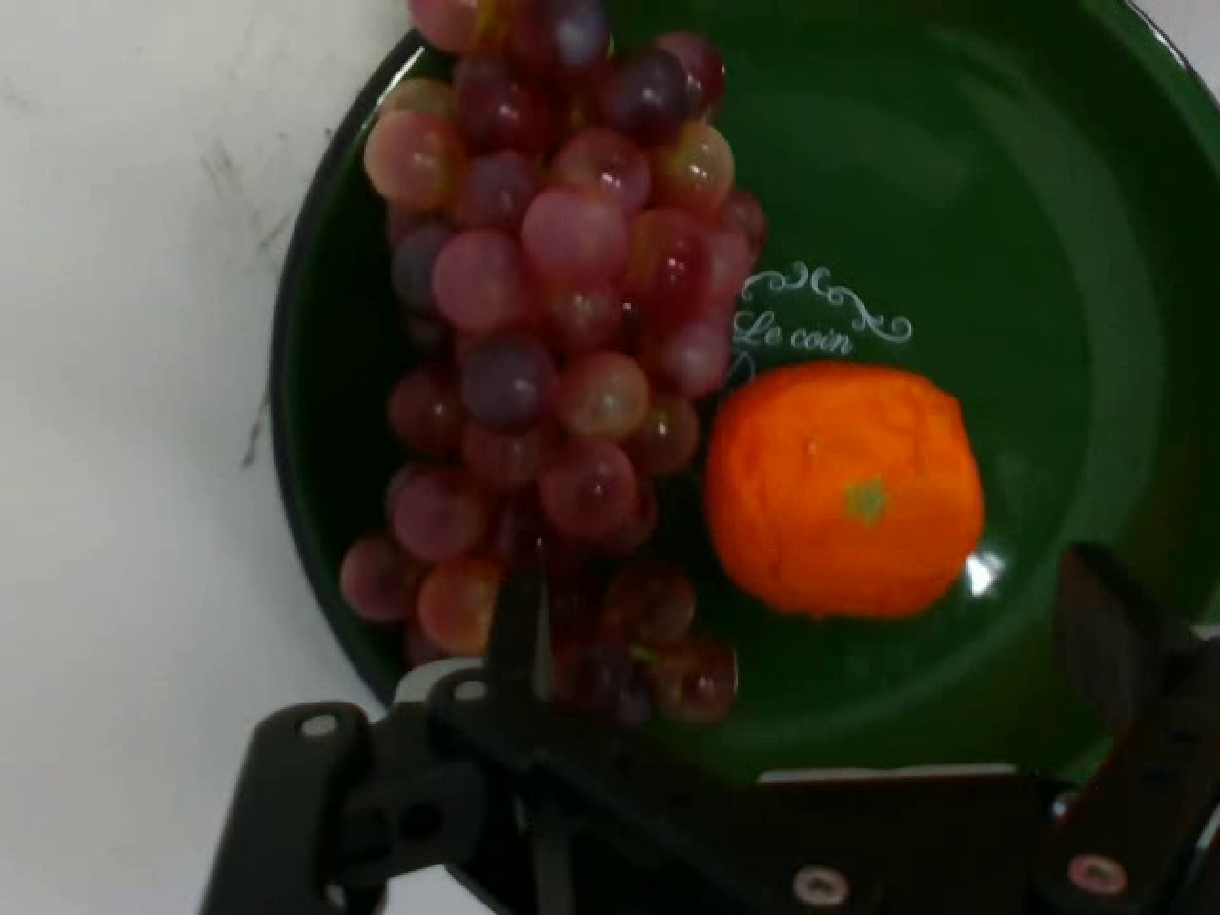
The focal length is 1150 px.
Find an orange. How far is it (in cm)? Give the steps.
Location: (845, 490)
Edge pixels: (706, 491), (980, 491)
Size in pixels = 980 - 706 = 274 px
Physical size: about 5.5 cm
Distance from the camera = focal length * physical size / size in pixels = 1150 * 5.5 / 274 = 23.1 cm
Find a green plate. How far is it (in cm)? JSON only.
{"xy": [984, 180], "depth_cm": 26.9}
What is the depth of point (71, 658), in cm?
30.3
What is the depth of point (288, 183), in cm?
29.7
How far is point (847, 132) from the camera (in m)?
0.273
